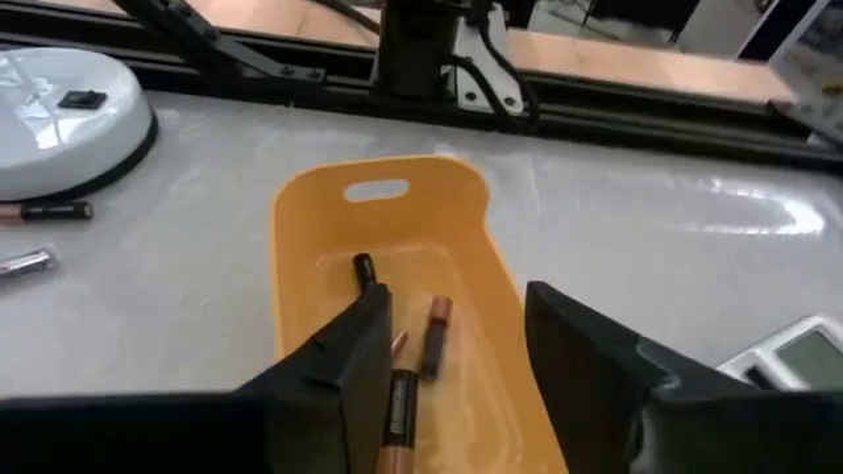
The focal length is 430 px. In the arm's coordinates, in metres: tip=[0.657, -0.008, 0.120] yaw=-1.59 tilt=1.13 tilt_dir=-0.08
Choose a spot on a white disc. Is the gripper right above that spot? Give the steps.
White disc: at (59, 112)
Spot straight below the gripper: (416, 446)
Offset right in the image ~ -0.213 m
Offset up in the image ~ 0.159 m
Image right, in the arm's axes = (cos(yaw), sin(yaw)) = (cos(-1.59), sin(-1.59)) = (-0.019, -1.000)
Image up, in the arm's axes = (-sin(yaw), cos(yaw)) = (1.000, -0.019)
Move = offset right * image right + offset up * image up = -0.213 * (-0.019, -1.000) + 0.159 * (1.000, -0.019) = (0.163, 0.210) m
New position = tip + move = (0.657, -0.008) + (0.163, 0.210) = (0.820, 0.202) m
Length of the move = sqrt(0.163**2 + 0.210**2) = 0.266 m
Lined up (within 0.02 m)? 0.266 >= 0.02, so no
